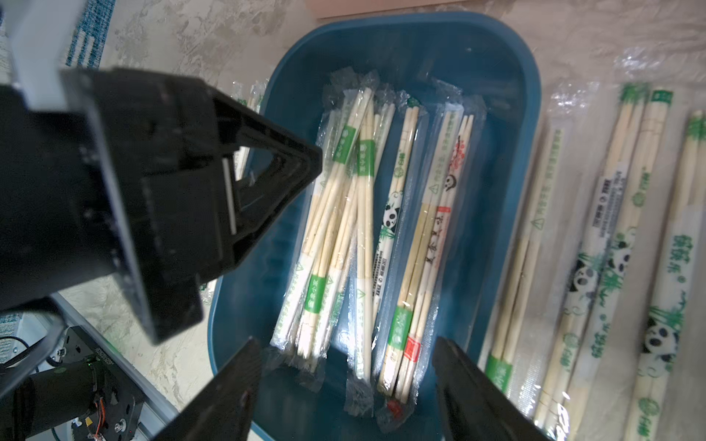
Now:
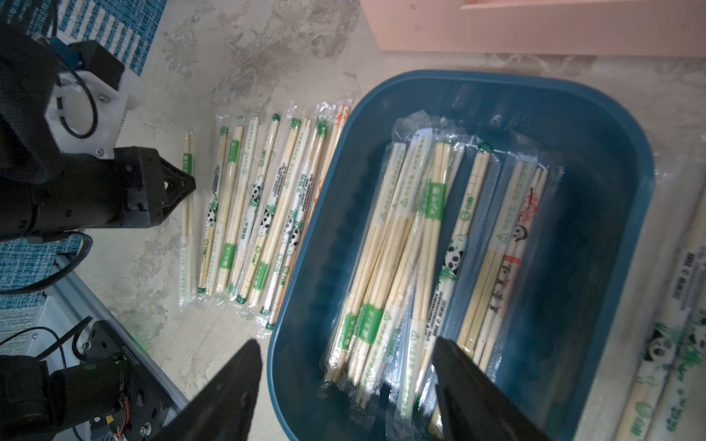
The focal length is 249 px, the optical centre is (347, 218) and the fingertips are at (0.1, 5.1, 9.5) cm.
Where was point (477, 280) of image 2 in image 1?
[413, 235]
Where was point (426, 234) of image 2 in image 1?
[362, 194]
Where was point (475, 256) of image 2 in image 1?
[411, 211]
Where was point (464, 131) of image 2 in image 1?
[391, 87]
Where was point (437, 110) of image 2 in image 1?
[362, 69]
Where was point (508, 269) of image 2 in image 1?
[441, 219]
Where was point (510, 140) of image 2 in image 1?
[436, 90]
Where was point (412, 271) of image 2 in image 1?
[352, 232]
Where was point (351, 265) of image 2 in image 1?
[296, 236]
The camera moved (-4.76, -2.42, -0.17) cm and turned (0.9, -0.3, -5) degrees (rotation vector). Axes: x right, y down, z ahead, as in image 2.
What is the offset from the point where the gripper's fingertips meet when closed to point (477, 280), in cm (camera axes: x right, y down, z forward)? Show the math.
Same point in image 1: (413, 235)
Lens distortion: small
With the camera's turn undone = (413, 235) rotated by (-0.9, 0.3, 5) degrees = (413, 245)
Disparity in x = 413 − 477 = -64 px
Pixels from centre = 413 − 347 = 66 px
Depth = (focal length × move right − pixels from centre × move ahead) / disparity = (249 × (-4.76) − 66 × (-0.17)) / (-64) = (-1185.24 − (-11.22)) / (-64) = -1174.02 / (-64) = 18.3 cm
Right of the camera ≈ 9.5 cm
Down from the camera ≈ 4.3 cm
Offset = (right, down, depth) − fingertips = (9.5, 4.3, 18.3) − (0.1, 5.1, 9.5) = (9.4, -0.8, 8.8) cm
Is that point where the fingertips would close? no
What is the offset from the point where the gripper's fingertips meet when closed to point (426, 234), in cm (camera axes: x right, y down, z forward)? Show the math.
Same point in image 1: (362, 194)
Lens distortion: small
With the camera's turn undone = (362, 194) rotated by (-0.9, 0.3, 5) degrees = (365, 199)
Disparity in x = 365 − 426 = -61 px
Pixels from centre = 365 − 347 = 18 px
Depth = (focal length × move right − pixels from centre × move ahead) / disparity = (249 × (-4.76) − 18 × (-0.17)) / (-61) = (-1185.24 − (-3.06)) / (-61) = -1182.18 / (-61) = 19.4 cm
Right of the camera ≈ 6.2 cm
Down from the camera ≈ 1.1 cm
Offset = (right, down, depth) − fingertips = (6.2, 1.1, 19.4) − (0.1, 5.1, 9.5) = (6.1, -4.0, 9.9) cm
Is that point where the fingertips would close? no
